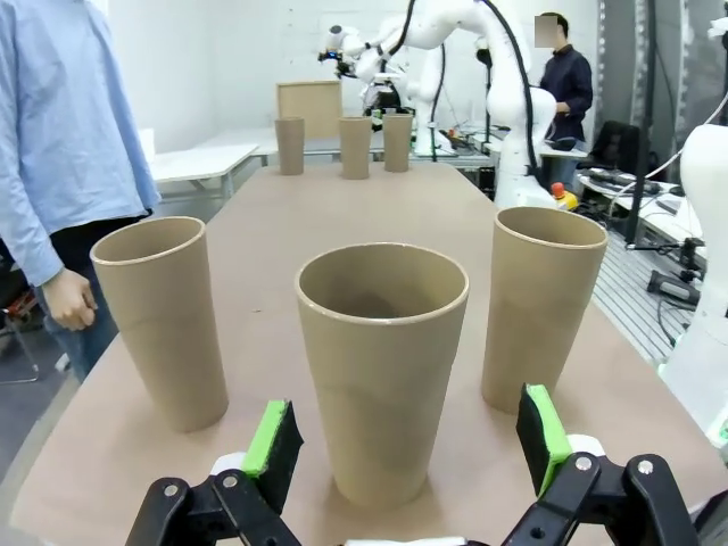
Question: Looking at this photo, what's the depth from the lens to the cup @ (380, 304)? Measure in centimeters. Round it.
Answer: Somewhere near 25 cm.

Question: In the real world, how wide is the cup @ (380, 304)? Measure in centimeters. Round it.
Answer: Probably around 7 cm.

